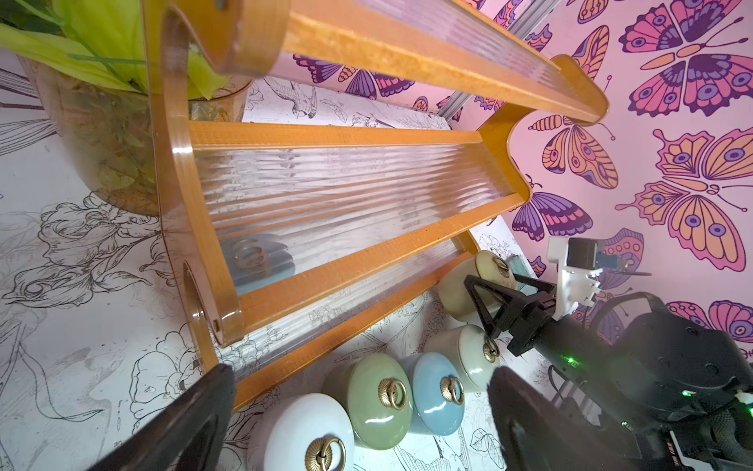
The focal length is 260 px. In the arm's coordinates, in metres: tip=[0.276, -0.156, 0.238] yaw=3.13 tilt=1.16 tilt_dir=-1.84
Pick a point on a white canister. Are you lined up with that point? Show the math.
White canister: at (302, 435)
Going straight down, the gripper lands at: (246, 412)
Offset right in the image: about 0.031 m
Offset up in the image: about -0.017 m
Image right, in the arm's axes = (cos(yaw), sin(yaw)) = (cos(3.13), sin(3.13)) = (-1.000, 0.012)
Image up, in the arm's axes = (-sin(yaw), cos(yaw)) = (-0.012, -1.000)
Move = offset right * image right + offset up * image up = 0.031 * (-1.000, 0.012) + (-0.017) * (-0.012, -1.000) = (-0.031, 0.017) m
Target = tip + move = (0.276, -0.156) + (-0.031, 0.017) = (0.245, -0.139) m
Distance to move = sqrt((-0.031)^2 + 0.017^2) = 0.035 m
Lined up (within 0.02 m)? 0.035 >= 0.02, so no
